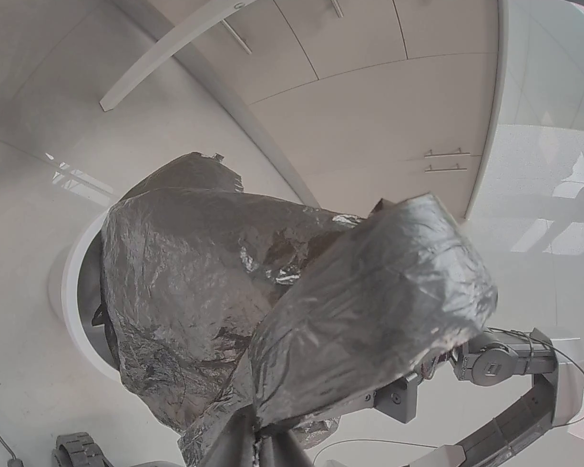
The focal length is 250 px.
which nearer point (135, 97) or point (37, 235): point (37, 235)
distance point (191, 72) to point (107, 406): 918 millimetres
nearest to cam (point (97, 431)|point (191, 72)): point (97, 431)
